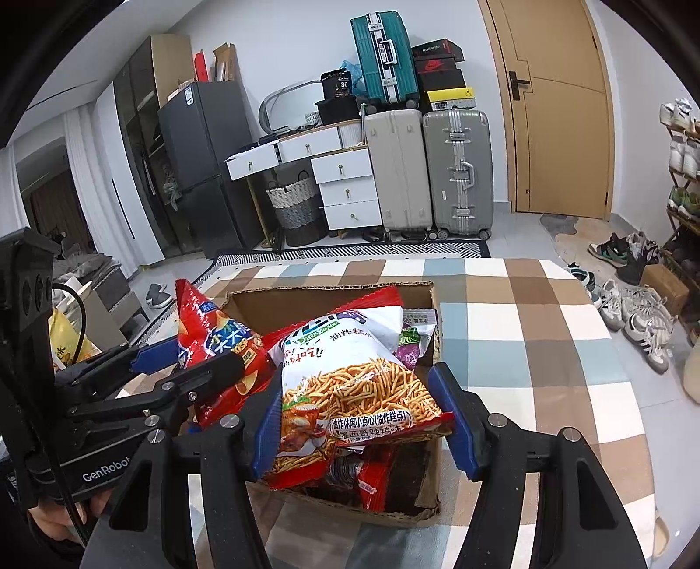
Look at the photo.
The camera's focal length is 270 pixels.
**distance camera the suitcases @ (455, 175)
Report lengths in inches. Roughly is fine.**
50

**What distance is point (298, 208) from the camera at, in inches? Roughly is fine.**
66

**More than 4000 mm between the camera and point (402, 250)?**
No

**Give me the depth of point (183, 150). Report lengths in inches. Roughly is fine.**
59

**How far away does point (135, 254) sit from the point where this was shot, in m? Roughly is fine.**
2.48

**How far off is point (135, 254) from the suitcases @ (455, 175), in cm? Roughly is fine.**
364

